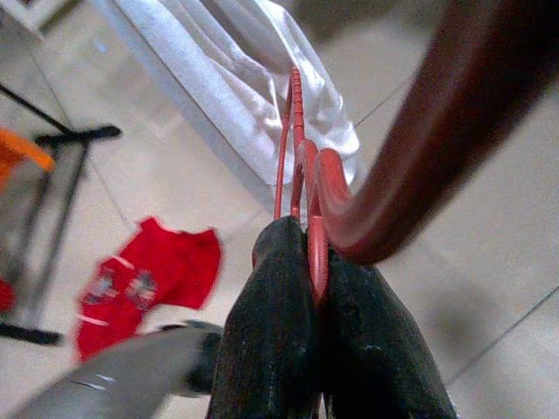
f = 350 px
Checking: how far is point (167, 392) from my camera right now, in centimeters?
39.3 centimeters
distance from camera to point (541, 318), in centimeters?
61.9 centimeters
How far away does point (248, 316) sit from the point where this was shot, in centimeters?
6.0 centimeters
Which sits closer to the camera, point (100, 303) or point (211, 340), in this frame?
point (211, 340)
